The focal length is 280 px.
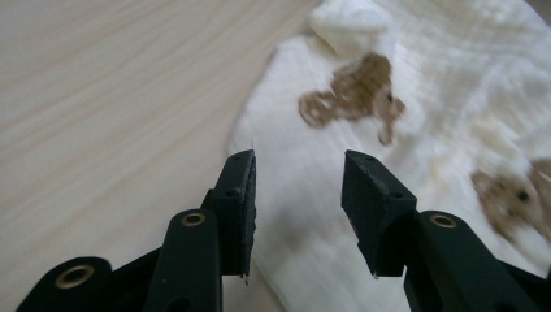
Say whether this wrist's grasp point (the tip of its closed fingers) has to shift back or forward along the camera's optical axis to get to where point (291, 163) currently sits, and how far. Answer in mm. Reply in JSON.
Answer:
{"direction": "forward", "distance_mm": 48}

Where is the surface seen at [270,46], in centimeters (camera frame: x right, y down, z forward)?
(-0.3, -8.1, 20.7)

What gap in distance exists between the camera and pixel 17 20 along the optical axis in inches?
8.61

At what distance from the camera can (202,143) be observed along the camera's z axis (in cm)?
16.7

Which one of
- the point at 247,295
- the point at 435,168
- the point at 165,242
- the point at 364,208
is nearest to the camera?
the point at 165,242

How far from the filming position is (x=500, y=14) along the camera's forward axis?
22.0cm

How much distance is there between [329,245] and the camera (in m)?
0.140

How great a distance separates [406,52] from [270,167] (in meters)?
0.136

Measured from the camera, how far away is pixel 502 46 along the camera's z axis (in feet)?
0.692

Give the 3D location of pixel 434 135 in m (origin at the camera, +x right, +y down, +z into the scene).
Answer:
(0.097, -0.012, 0.171)

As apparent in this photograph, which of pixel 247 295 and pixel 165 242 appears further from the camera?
pixel 247 295

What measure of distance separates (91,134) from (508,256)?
0.775ft

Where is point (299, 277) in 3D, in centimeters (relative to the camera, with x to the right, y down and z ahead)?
(1.1, 5.7, 13.2)

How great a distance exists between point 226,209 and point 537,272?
0.156 metres

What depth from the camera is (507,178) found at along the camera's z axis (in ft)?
0.517

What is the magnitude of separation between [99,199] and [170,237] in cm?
11.1

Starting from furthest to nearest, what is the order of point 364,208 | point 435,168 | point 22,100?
point 22,100 > point 435,168 > point 364,208

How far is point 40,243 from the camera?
138 millimetres

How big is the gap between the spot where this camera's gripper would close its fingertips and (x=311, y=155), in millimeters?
52

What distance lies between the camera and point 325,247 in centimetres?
13.9

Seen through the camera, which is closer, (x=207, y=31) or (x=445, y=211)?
(x=445, y=211)

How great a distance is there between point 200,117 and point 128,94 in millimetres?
54

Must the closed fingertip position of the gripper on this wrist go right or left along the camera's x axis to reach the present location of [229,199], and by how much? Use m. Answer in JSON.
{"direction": "left", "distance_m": 0.022}

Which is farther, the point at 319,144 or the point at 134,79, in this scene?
the point at 134,79

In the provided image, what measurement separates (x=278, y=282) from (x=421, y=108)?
0.453ft

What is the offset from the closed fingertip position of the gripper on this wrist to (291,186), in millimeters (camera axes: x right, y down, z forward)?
(-1, 9, 41)

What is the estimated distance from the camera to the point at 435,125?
0.175 meters
